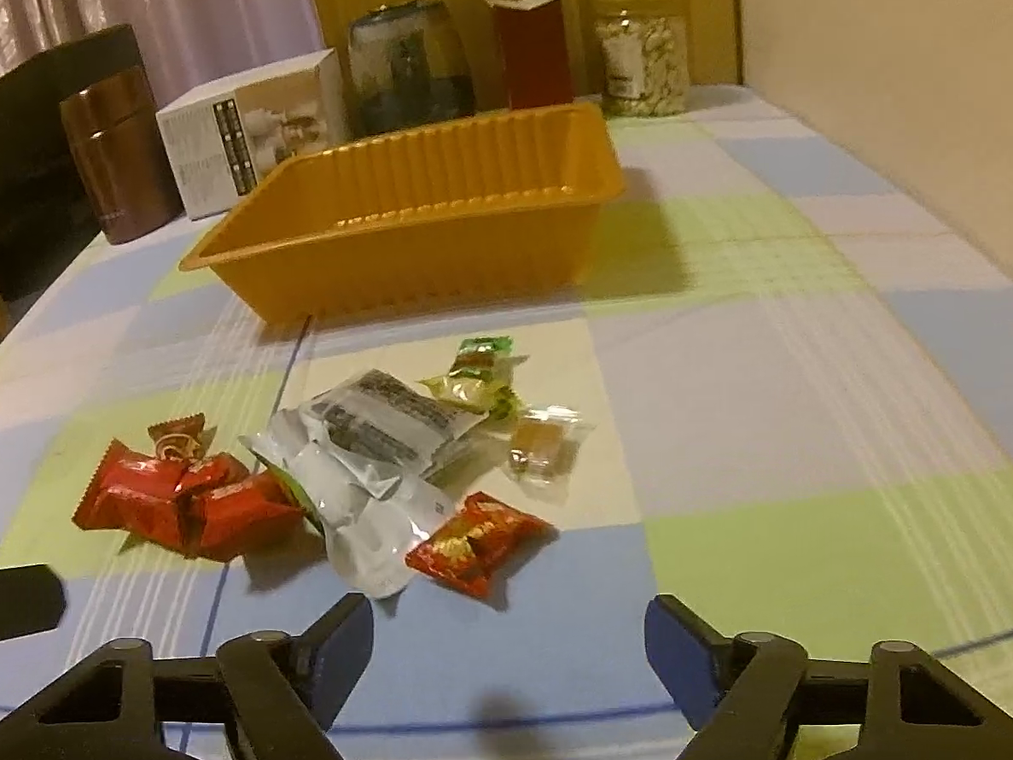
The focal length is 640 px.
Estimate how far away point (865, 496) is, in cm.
22.4
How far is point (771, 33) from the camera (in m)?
0.56
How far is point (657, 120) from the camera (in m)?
0.59
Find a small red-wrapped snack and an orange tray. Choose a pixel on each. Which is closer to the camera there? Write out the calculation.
Small red-wrapped snack: pixel (478, 539), depth ≈ 22.0 cm
Orange tray: pixel (403, 238), depth ≈ 33.7 cm
Depths: 22.0 < 33.7
Answer: small red-wrapped snack
